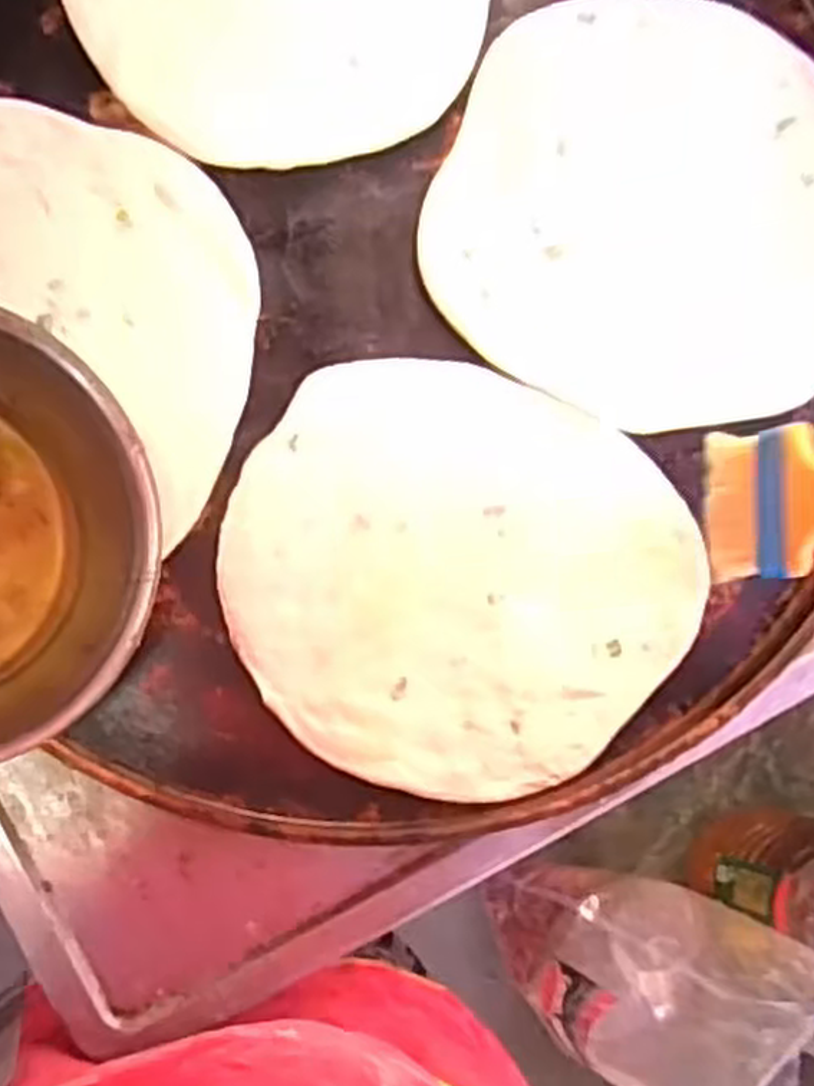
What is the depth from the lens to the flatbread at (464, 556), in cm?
52.8
